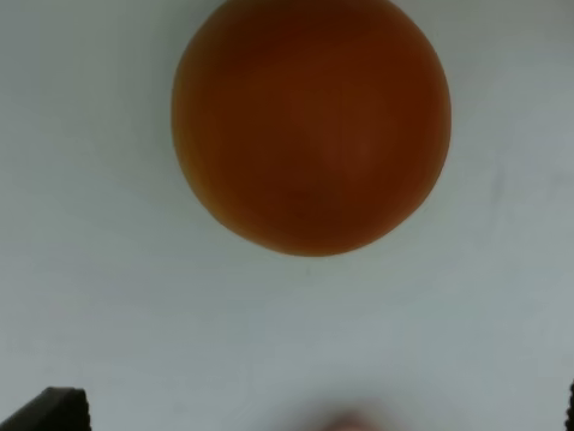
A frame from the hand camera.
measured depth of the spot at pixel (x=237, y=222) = 16.4 cm
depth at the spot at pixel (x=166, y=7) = 18.3 cm
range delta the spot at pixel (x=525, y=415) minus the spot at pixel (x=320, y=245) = 5.1 cm
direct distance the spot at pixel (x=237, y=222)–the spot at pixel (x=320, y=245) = 1.9 cm
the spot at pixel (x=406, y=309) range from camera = 20.4 cm
